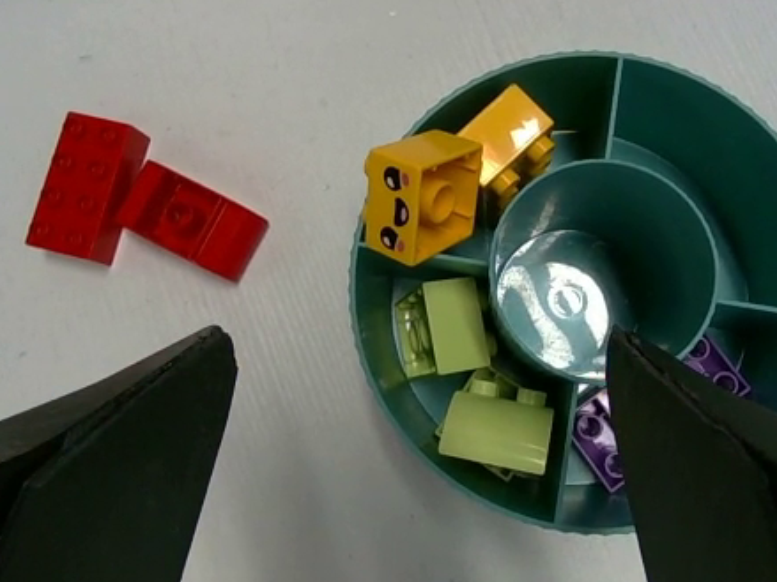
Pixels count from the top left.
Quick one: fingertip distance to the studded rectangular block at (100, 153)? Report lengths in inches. About 9.0 inches from the studded rectangular block at (100, 153).
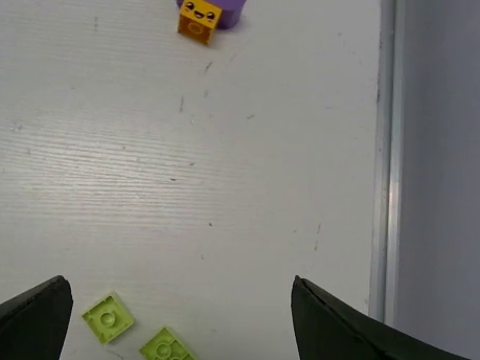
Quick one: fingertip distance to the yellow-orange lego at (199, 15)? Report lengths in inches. About 11.2 inches from the yellow-orange lego at (199, 15).
